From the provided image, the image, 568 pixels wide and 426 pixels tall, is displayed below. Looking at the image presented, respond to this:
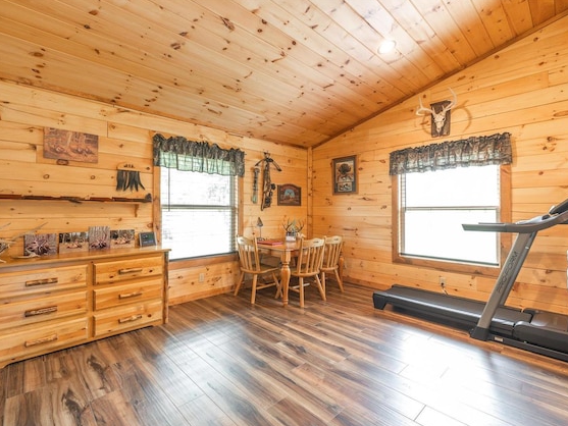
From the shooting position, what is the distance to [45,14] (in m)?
2.04

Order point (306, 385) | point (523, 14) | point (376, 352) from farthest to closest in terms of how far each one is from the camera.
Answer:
point (523, 14) → point (376, 352) → point (306, 385)

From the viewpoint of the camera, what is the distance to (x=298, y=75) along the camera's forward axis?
3.35m

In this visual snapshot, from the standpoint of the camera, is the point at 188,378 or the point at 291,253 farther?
the point at 291,253

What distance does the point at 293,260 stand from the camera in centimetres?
434

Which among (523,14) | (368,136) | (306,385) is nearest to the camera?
(306,385)

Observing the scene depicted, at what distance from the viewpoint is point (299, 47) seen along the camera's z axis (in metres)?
2.90

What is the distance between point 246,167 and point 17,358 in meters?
3.32

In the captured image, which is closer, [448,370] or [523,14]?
[448,370]

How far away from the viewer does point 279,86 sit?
348cm

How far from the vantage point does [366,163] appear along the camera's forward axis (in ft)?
15.1

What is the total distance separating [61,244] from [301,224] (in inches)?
142

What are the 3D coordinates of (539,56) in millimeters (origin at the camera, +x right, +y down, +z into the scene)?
(2798, -1717, 3272)

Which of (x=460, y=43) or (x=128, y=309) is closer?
(x=128, y=309)

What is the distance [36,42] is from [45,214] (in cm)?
152

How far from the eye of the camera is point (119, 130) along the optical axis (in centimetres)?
318

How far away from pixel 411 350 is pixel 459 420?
84 centimetres

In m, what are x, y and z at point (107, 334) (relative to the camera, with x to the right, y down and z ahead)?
(-1.68, 1.15, 2.64)

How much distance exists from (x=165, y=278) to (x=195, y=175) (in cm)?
151

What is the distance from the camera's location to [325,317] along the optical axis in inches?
128

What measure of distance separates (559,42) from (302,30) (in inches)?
109

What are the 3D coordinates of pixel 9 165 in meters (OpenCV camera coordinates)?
(-2.52, -0.44, 2.52)

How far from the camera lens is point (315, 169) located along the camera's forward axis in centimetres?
536
